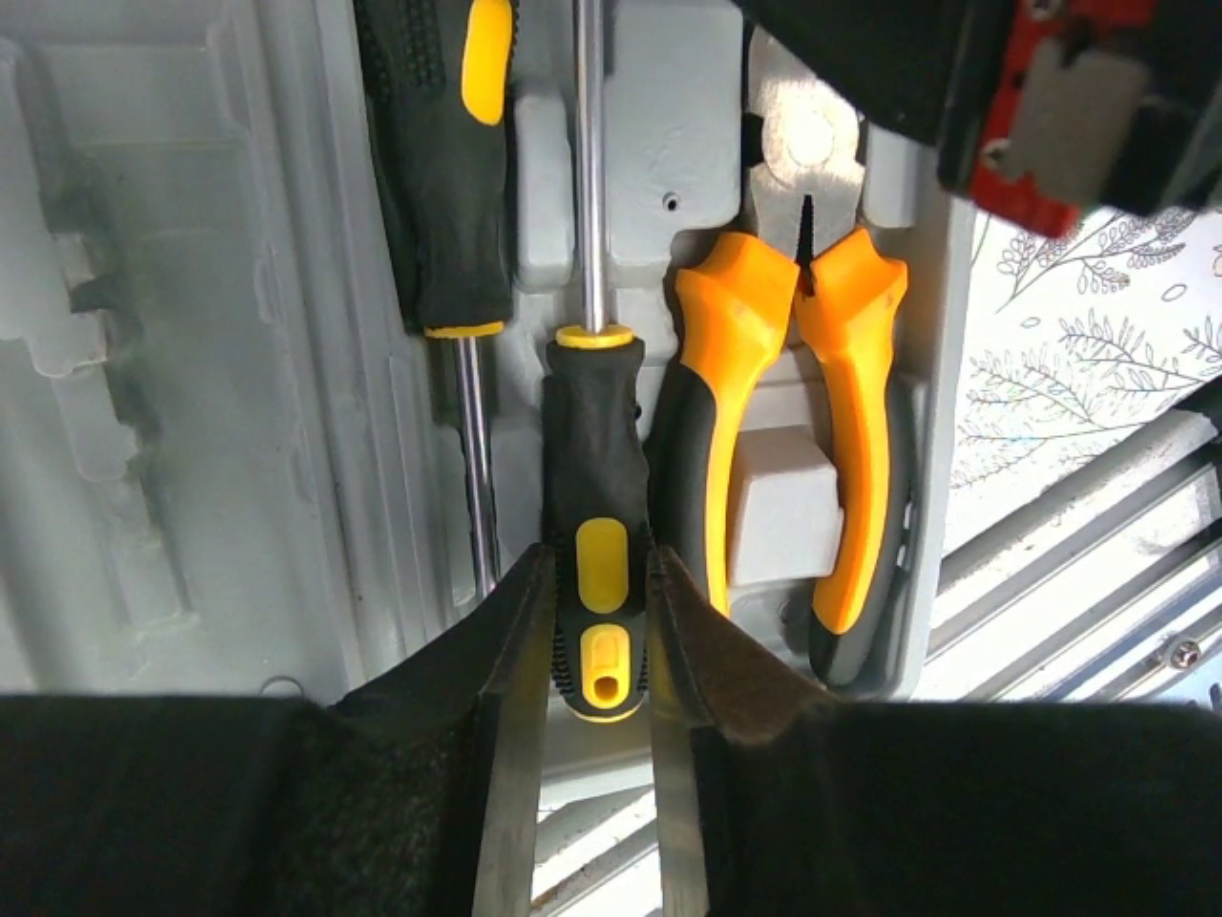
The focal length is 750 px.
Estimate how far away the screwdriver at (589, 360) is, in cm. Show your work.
Physical span ~ 12.0 cm
Edges: (574, 44), (607, 720)
Span in the image = sqrt((607 - 574)**2 + (720 - 44)**2) = 677 px
Depth = focal length * physical span / span in the image = 750 * 12.0 / 677 = 13.3 cm
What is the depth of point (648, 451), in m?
0.151
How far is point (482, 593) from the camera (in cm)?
14.9
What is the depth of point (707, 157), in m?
0.129
